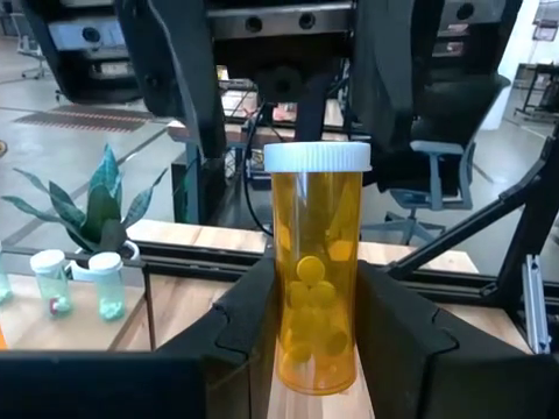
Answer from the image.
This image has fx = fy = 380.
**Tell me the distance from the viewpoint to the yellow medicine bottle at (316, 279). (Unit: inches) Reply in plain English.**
The yellow medicine bottle at (316, 279) lies at roughly 3.6 inches from the camera.

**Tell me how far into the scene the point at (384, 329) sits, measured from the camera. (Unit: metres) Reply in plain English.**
The camera is separated from the point at (384, 329) by 0.076 metres.

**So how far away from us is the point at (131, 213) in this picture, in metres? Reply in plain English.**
The depth of the point at (131, 213) is 0.557 metres.

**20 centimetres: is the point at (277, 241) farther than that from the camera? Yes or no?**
no

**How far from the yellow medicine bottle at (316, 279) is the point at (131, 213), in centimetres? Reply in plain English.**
From the point at (131, 213) to the yellow medicine bottle at (316, 279) it is 51.8 centimetres.

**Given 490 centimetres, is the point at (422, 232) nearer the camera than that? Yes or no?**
yes

